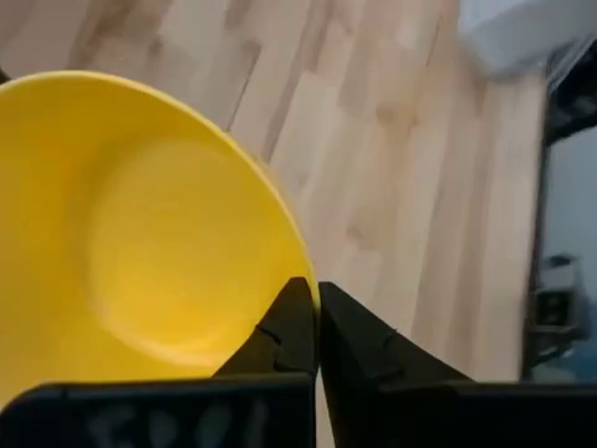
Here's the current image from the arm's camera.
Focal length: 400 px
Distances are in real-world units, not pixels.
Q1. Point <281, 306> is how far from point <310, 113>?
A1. 33.0 cm

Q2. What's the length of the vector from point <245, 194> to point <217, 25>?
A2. 30.5 cm

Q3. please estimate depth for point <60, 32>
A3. 31.1 cm

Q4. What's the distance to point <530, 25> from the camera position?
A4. 44.1 cm

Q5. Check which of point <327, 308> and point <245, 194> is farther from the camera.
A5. point <245, 194>

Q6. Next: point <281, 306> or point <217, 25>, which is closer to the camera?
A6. point <281, 306>

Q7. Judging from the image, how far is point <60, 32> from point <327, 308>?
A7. 34.3 cm

